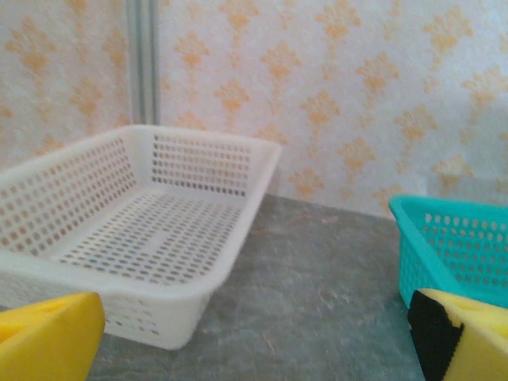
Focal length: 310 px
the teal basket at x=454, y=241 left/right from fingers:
right 0.23 m
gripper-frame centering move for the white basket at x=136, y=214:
left 0.17 m and down 0.16 m
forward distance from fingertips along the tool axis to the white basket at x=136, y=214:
0.32 m
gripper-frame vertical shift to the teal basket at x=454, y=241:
down 0.13 m
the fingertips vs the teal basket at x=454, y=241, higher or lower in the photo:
lower
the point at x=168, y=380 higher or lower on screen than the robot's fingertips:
lower
